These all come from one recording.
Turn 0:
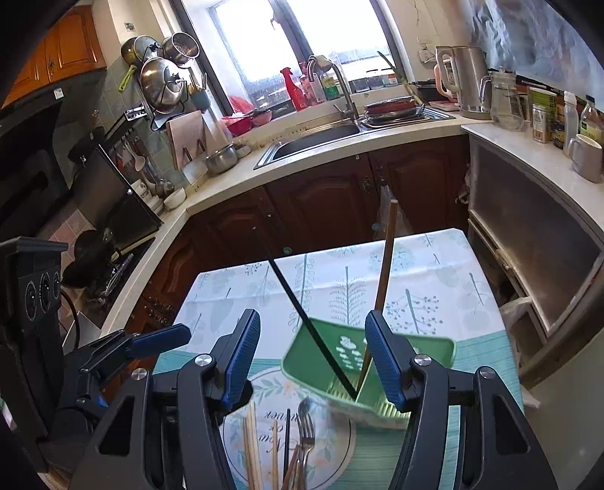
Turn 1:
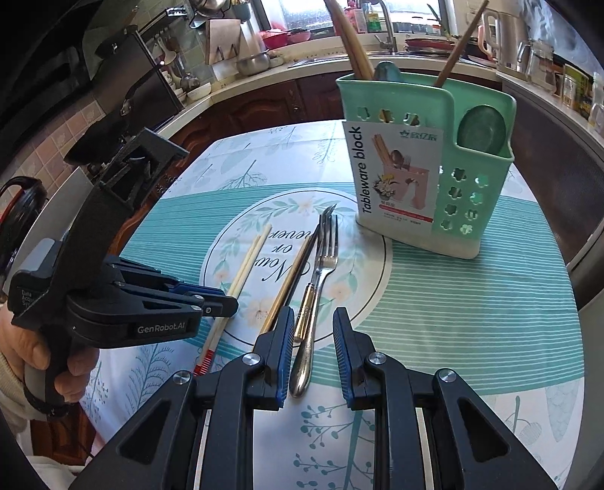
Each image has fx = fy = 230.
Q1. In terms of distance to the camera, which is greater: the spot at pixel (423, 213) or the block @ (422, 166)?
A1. The spot at pixel (423, 213).

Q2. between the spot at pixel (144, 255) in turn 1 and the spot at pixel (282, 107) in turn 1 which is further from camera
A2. The spot at pixel (282, 107) in turn 1.

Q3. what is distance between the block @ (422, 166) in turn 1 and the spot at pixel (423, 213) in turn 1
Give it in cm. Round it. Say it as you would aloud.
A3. Four centimetres.

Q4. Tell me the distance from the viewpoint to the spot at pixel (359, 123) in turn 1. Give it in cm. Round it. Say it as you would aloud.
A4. Fourteen centimetres.

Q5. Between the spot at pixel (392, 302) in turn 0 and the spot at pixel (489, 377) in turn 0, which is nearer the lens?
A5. The spot at pixel (489, 377) in turn 0.

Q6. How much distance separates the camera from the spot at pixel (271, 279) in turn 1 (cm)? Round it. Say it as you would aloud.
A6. Twenty-one centimetres.

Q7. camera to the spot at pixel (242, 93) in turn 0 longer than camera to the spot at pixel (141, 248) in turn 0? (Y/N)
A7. Y.

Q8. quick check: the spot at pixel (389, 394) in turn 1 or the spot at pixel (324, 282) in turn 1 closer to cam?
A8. The spot at pixel (389, 394) in turn 1.

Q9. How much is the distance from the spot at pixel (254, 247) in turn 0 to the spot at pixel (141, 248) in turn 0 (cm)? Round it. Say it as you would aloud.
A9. Forty-six centimetres.

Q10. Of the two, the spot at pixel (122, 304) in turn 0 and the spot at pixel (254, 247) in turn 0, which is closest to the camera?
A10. The spot at pixel (122, 304) in turn 0.

